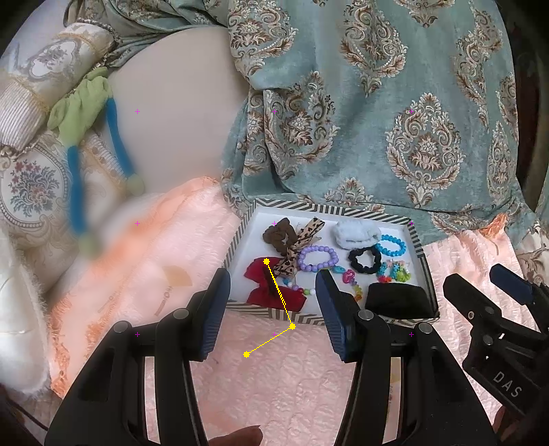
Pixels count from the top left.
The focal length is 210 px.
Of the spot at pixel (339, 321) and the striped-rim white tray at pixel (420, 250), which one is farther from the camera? The striped-rim white tray at pixel (420, 250) lies farther out.
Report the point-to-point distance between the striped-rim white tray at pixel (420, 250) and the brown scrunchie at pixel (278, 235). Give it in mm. ~261 millimetres
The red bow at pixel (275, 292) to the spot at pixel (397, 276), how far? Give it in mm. 207 millimetres
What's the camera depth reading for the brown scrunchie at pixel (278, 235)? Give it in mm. 350 millimetres.
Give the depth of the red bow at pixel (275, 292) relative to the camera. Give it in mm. Its depth is about 285 millimetres.
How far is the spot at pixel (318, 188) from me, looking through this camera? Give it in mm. Approximately 454 millimetres.
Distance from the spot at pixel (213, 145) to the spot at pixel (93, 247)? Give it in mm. Roughly 404 millimetres.
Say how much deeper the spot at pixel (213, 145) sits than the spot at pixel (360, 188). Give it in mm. Approximately 92 millimetres.
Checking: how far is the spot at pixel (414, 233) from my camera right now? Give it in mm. Around 341 millimetres.
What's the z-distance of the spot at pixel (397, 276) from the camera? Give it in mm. Depth: 303 millimetres.
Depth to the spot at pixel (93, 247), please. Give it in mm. 364 millimetres or so.
